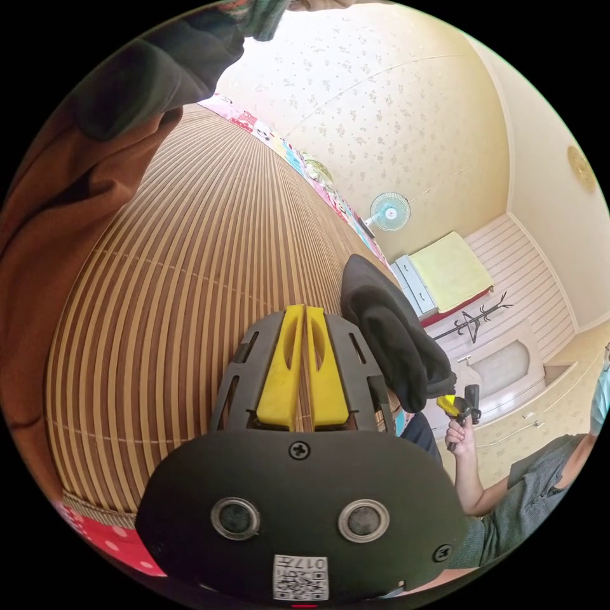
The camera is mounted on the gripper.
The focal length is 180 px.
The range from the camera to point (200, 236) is 0.184 m.
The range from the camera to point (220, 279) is 0.185 m.
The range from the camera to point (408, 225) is 2.550 m.
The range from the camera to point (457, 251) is 2.578 m.
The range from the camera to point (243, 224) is 0.259 m.
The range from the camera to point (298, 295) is 0.287 m.
